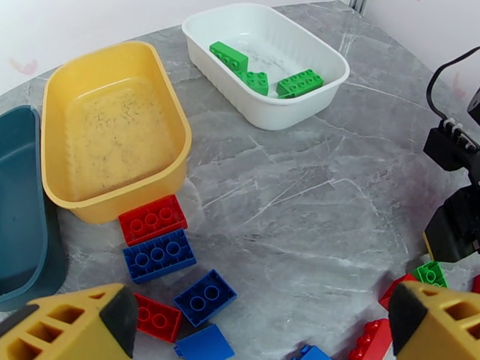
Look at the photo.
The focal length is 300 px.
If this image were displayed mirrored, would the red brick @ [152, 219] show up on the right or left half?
right
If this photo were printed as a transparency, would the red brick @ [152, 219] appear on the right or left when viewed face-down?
right
